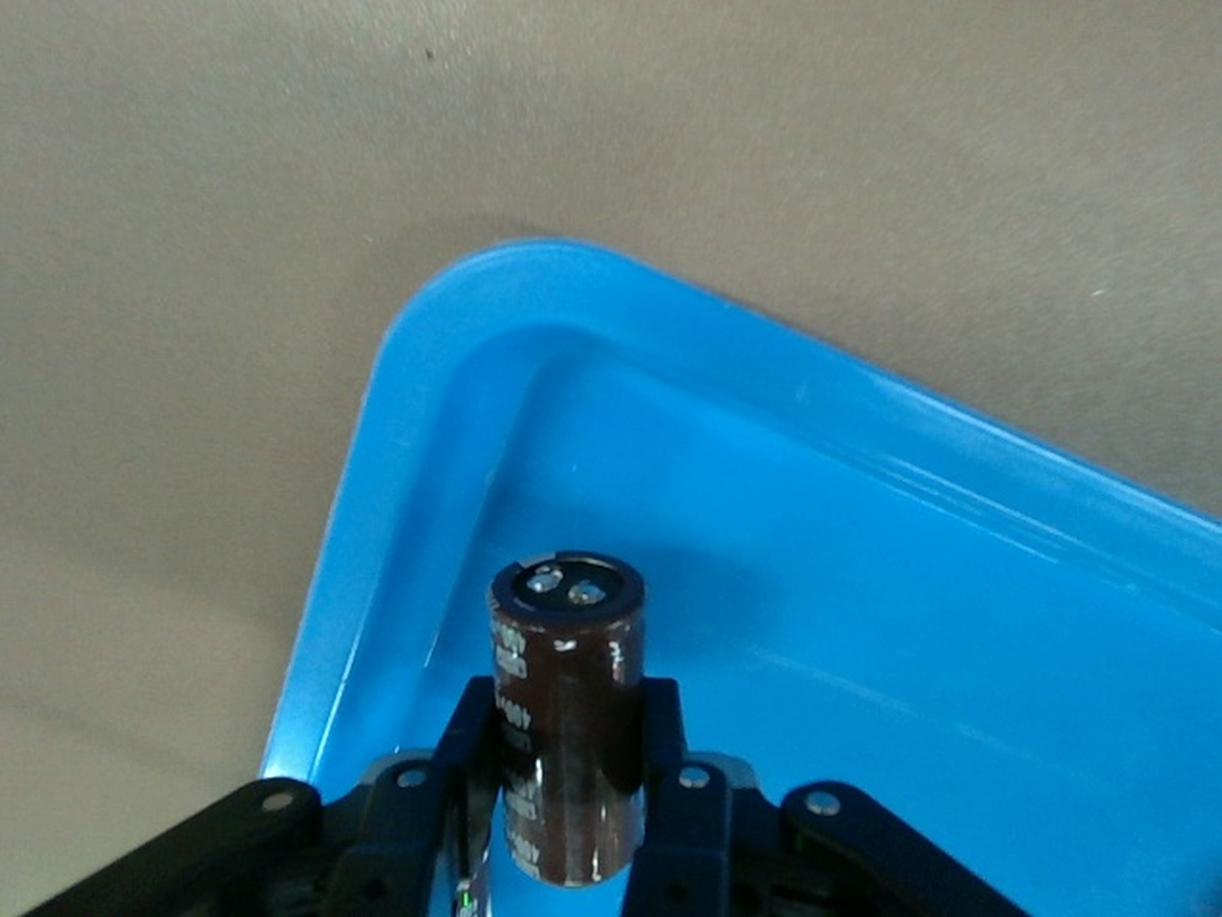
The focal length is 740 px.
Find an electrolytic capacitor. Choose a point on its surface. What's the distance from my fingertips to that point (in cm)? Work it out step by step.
Where the fingertips would meet: at (570, 746), depth ≈ 16.4 cm
Electrolytic capacitor: at (568, 717), depth ≈ 13.3 cm
Forward = object depth − fingertip depth = 13.3 − 16.4 = -3.1 cm
Right of the fingertips ≈ 0.1 cm
Down from the fingertips ≈ -1.7 cm
Straight-line distance = √(forward² + right² + down²) = √((-3.1)² + 0.1² + (-1.7)²) = 3.5 cm
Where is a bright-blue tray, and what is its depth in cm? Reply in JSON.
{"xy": [392, 480], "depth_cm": 14.1}
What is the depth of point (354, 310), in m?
0.17
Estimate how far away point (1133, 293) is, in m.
0.14
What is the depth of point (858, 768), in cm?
18.3
